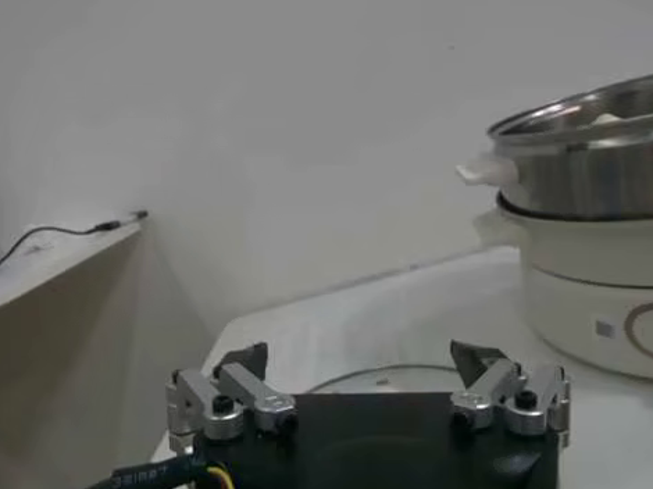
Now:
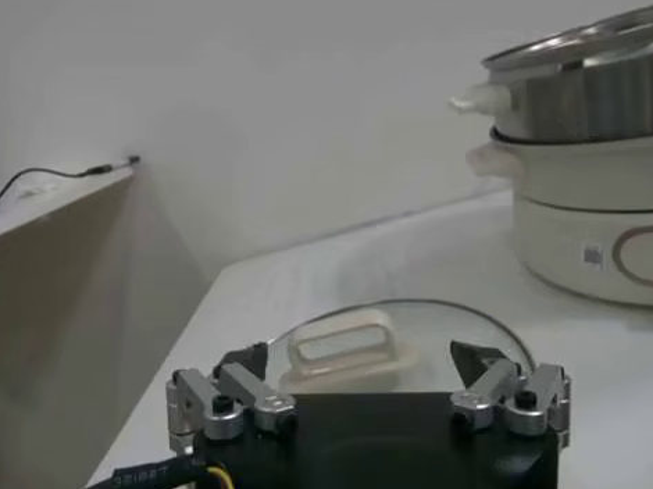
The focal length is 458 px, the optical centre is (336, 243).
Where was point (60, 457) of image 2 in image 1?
out of view
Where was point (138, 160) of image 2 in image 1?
[145, 215]
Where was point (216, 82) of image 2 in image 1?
[224, 141]
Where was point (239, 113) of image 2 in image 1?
[246, 170]
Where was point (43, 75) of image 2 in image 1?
[56, 134]
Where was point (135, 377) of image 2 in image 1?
[136, 432]
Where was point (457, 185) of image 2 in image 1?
[462, 239]
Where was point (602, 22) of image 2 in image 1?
[602, 90]
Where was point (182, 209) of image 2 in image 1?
[188, 263]
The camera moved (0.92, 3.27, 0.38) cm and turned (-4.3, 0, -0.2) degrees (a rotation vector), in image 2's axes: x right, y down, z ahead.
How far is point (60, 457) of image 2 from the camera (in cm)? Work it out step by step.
Same point in image 1: out of view, so can't triangulate
Depth ≈ 97.3 cm
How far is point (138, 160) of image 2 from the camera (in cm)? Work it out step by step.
Same point in image 1: (145, 215)
Lens distortion: small
Corrected for the turn = (145, 215) rotated by (4.3, 0, 0.2) degrees = (144, 180)
Shift in y = 180 - 160 = 20 px
Pixels from centre = 180 - 243 = -63 px
Depth = (focal length × move down - pixels from centre × move ahead) / shift = (458 × 3.27 - (-63) × 0.38) / 20 = (1497.66 - (-23.94)) / 20 = 1521.6 / 20 = 76.1 cm
